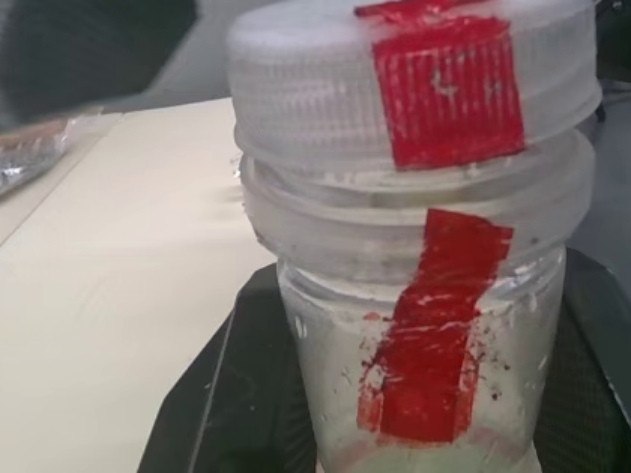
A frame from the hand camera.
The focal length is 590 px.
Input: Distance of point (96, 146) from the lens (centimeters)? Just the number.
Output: 57.4
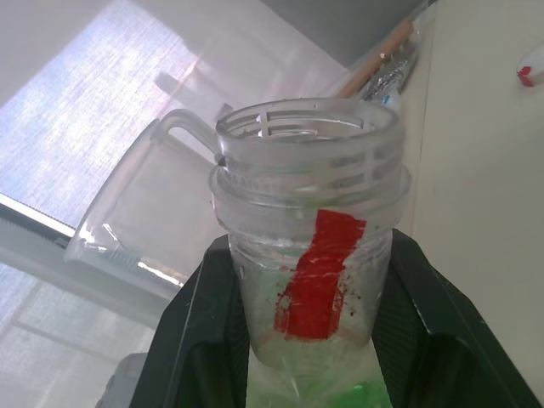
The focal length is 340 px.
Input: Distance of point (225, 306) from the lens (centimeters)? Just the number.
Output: 6.3
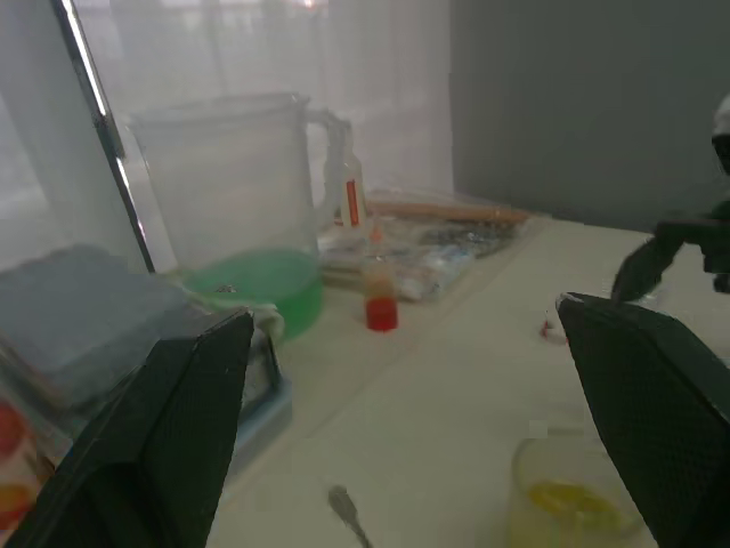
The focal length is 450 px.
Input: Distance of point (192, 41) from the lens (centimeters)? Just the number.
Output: 71.1
